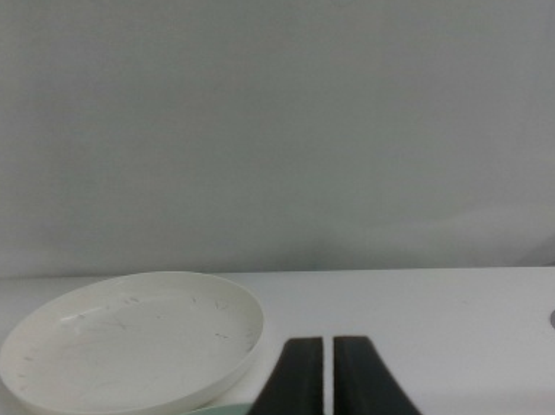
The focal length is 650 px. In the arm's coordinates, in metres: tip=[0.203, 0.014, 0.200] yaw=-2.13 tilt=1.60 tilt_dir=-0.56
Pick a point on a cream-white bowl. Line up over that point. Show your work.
Cream-white bowl: pixel (134, 347)
Spot straight below the gripper: below the image
Offset right in the image ≈ -0.136 m
Offset up in the image ≈ 0.324 m
Image right, in the arm's axes = (cos(yaw), sin(yaw)) = (cos(-2.13), sin(-2.13)) = (-0.531, -0.848)
Image up, in the arm's axes = (-sin(yaw), cos(yaw)) = (0.848, -0.531)
Move = offset right · image right + offset up · image up = -0.136 · (-0.531, -0.848) + 0.324 · (0.848, -0.531) = (0.347, -0.057) m
Target = tip + move = (0.203, 0.014) + (0.347, -0.057) = (0.550, -0.043) m
Length of the move = √(0.347² + (-0.057)²) = 0.352 m
Lined up to begin with (within 0.02 m)? 0.352 ≥ 0.02, so no
